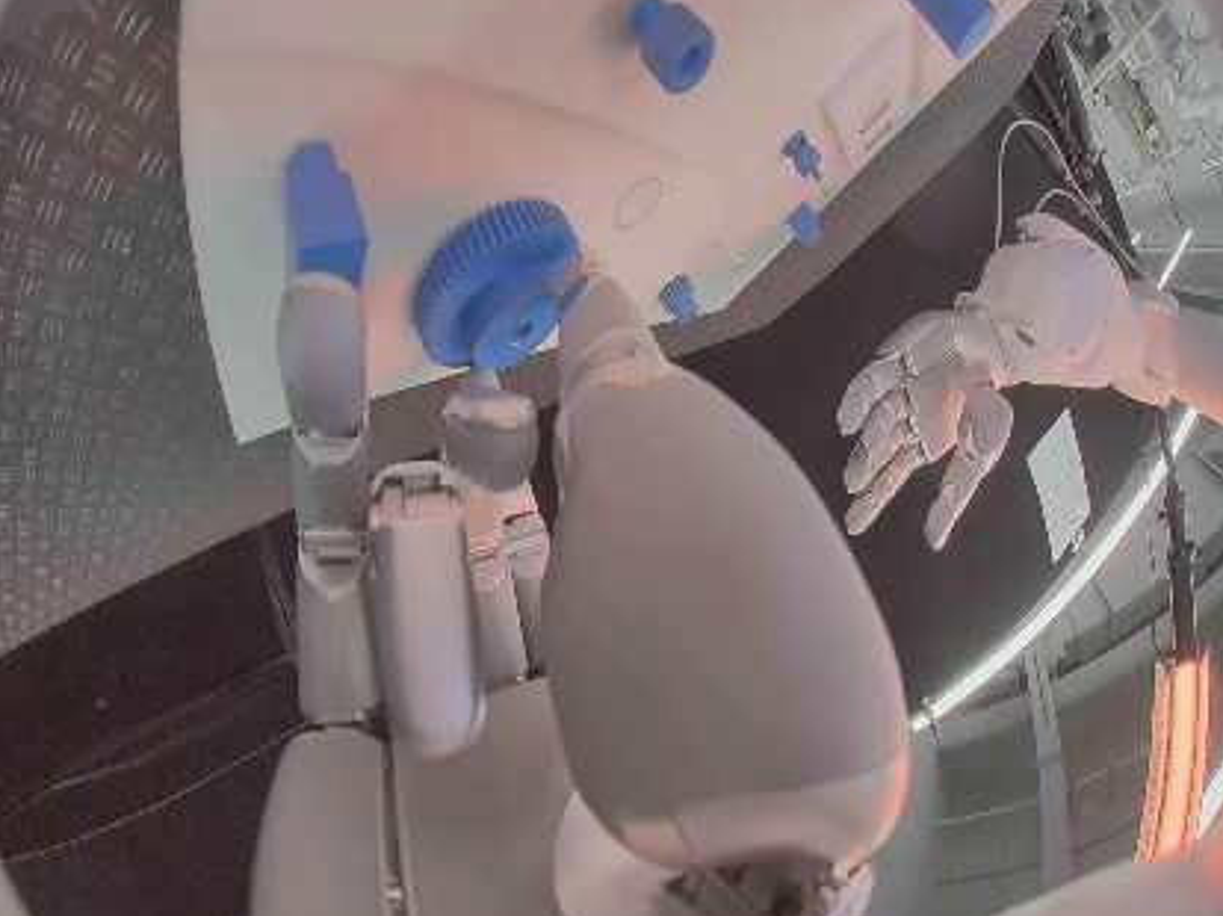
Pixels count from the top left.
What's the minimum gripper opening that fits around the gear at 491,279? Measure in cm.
~5.6 cm

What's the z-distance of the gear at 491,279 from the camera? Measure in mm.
~113 mm

